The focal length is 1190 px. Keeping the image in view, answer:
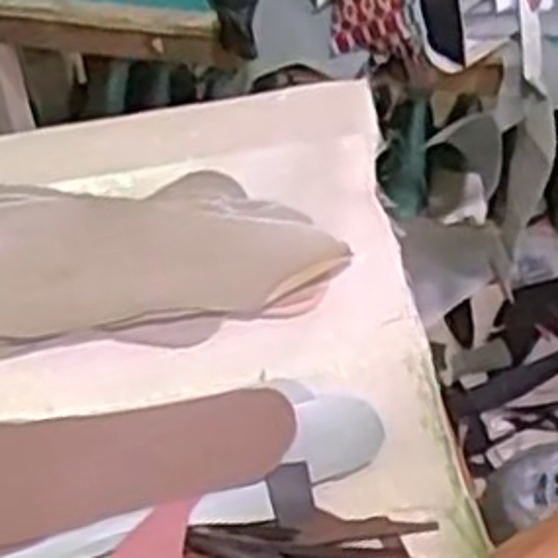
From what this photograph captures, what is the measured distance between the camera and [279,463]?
2.377ft

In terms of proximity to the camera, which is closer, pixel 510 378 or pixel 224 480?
pixel 224 480

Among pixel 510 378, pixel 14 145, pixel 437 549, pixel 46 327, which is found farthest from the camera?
pixel 510 378

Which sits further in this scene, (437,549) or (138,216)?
(138,216)

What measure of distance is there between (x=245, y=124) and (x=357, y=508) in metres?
0.310

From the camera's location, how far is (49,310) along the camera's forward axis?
780mm

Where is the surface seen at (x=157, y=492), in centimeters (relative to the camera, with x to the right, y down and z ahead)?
(-7.3, 12.8, 71.2)

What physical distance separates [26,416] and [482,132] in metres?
0.586

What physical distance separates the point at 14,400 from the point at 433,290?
3.190 feet

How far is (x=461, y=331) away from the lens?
1.664 m

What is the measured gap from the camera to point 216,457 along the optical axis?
2.394 feet

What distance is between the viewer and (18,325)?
77.6 cm

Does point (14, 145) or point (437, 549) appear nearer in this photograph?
point (437, 549)

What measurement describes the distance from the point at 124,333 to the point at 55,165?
0.150 meters

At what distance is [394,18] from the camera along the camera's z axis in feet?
3.521

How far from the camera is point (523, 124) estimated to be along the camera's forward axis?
1157 millimetres

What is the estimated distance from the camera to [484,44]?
3.572ft

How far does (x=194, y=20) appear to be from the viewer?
1.152 metres

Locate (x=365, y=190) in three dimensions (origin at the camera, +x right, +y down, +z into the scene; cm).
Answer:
(6.2, -6.3, 86.5)

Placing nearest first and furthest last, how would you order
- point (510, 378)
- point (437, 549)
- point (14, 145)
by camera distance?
point (437, 549), point (14, 145), point (510, 378)

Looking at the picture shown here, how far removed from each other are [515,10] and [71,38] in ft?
1.369

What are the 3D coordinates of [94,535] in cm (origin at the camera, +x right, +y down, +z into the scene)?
(-10.8, 15.0, 69.5)

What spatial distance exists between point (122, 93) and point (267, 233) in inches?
29.63
